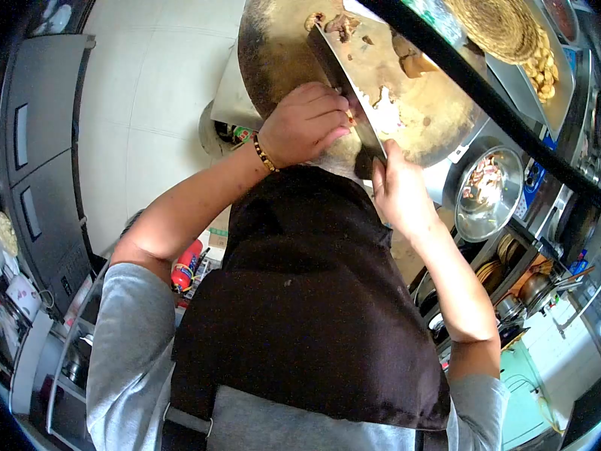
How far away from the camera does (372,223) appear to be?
0.32m

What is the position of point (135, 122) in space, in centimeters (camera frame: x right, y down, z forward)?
(-94.6, -58.2, 95.6)

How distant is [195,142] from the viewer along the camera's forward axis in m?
1.16

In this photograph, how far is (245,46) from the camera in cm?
23.3

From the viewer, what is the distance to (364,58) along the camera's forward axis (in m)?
0.25

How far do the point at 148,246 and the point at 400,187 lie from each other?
29.7 cm

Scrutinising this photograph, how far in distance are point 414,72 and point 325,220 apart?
0.845 feet

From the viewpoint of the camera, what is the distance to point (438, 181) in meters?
0.47

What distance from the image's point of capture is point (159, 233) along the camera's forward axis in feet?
0.75

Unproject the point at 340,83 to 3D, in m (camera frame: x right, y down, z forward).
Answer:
(0.052, -0.197, 0.271)

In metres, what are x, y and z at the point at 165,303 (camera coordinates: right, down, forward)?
(-0.138, 0.077, 0.194)

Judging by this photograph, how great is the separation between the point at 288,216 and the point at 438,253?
0.21m

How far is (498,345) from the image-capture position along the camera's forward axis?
19.8cm

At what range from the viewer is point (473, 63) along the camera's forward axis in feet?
0.78

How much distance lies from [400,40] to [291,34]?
149 mm

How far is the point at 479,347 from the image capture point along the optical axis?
0.680ft
